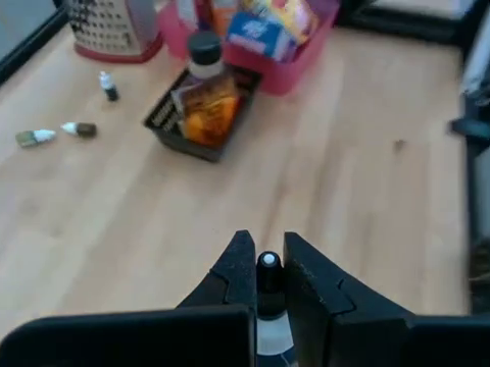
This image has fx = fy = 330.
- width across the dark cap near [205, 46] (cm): 4
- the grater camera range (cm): 52
